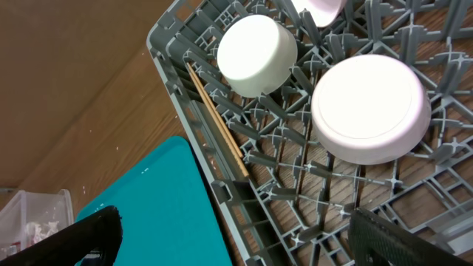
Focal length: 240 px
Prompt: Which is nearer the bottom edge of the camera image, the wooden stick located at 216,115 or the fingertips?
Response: The fingertips.

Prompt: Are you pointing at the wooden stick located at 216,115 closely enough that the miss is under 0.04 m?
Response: Nope.

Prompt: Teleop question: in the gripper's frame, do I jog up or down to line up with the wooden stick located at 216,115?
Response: Down.

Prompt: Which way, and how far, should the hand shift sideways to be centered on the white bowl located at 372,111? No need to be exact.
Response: Right 0.13 m.

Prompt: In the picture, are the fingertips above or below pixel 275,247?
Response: Above.

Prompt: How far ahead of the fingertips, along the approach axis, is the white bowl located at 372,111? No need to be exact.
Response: 0.14 m.

